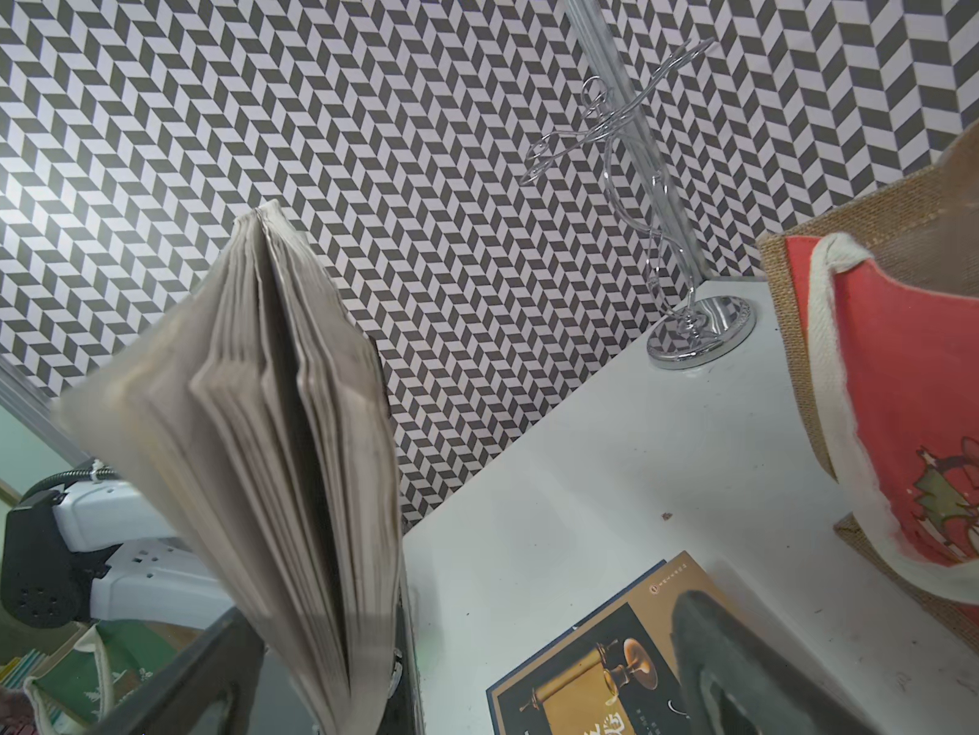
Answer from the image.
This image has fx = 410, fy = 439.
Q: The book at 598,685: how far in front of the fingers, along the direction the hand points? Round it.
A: 5 in
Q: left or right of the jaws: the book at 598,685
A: right
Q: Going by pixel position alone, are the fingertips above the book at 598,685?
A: yes
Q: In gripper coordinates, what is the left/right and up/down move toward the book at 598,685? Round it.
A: right 5 in and down 9 in
